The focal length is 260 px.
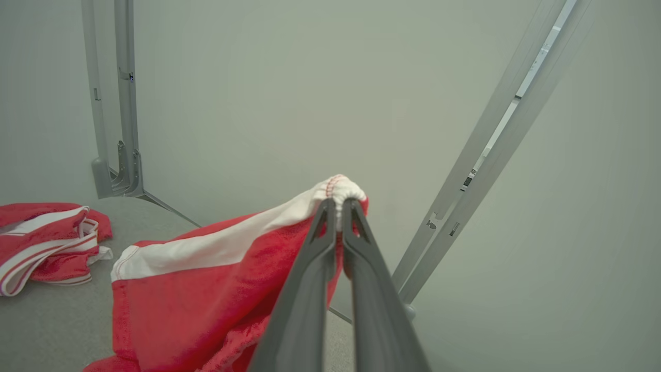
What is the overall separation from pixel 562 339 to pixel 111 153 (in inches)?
56.08

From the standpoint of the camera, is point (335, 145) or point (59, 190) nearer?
point (335, 145)

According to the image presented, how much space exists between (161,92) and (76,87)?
0.221 metres

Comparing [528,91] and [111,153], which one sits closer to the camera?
[528,91]

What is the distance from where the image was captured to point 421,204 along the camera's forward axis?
21.71 inches

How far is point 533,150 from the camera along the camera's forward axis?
0.440 m

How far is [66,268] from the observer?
1.047 feet

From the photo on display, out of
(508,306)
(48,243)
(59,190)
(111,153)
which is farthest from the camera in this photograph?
(111,153)

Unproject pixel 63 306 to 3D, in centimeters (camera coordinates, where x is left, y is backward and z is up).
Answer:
(33.4, -29.6, -15.2)

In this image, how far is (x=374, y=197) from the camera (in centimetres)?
58.6

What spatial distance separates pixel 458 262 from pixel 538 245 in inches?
6.02

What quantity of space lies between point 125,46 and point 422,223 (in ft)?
3.161

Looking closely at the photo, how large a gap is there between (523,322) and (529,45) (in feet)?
1.822

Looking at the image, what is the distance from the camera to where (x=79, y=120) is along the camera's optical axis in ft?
2.345

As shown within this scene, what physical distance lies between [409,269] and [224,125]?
2.000 ft

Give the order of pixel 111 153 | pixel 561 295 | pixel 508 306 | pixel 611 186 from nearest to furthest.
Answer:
1. pixel 611 186
2. pixel 561 295
3. pixel 508 306
4. pixel 111 153

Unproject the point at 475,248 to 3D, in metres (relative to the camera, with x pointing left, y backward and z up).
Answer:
(-0.308, -0.532, -0.135)

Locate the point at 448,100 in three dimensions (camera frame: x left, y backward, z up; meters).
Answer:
(-0.220, -0.468, 0.156)

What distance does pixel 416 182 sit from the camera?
0.541 meters

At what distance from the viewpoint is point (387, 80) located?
49.6 cm

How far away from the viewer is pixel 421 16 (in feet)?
1.438

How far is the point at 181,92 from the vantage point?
27.81 inches

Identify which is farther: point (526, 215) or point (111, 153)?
point (111, 153)
